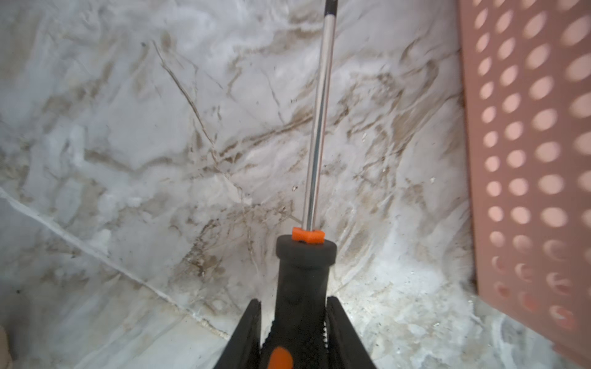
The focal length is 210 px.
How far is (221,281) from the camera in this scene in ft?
0.49

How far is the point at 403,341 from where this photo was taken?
0.480 feet

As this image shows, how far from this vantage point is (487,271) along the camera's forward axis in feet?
0.44

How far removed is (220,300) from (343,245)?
97 mm

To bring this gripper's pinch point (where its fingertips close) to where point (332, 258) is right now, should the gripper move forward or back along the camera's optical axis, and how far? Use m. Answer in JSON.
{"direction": "back", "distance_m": 0.018}

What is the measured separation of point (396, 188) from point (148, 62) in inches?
7.99

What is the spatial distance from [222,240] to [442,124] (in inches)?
6.99

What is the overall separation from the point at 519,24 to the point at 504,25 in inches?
0.42

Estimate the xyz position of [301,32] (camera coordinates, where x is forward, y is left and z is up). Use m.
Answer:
(0.154, -0.007, 0.110)

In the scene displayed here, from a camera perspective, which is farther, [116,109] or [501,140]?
[116,109]

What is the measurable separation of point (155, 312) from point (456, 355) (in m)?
0.22

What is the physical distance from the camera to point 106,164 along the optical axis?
153 millimetres

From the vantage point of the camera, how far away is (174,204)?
152 millimetres

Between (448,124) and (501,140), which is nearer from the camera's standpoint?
(501,140)

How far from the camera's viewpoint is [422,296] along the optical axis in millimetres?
147

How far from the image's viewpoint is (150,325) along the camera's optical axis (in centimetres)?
15.0

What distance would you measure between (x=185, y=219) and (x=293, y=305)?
0.371ft

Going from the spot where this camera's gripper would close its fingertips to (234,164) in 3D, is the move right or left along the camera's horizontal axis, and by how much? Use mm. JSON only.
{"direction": "left", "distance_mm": 42}

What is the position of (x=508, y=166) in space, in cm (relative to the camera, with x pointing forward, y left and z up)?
(11.5, -12.0, 1.3)

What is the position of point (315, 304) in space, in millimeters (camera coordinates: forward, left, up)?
(74, -8, -38)

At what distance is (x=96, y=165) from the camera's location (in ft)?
0.50

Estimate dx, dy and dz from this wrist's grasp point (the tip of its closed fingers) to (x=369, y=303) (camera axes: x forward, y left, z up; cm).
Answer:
(5.4, -5.6, -2.4)

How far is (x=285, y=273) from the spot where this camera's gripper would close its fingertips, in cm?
3.0

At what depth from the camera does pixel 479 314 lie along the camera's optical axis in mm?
145
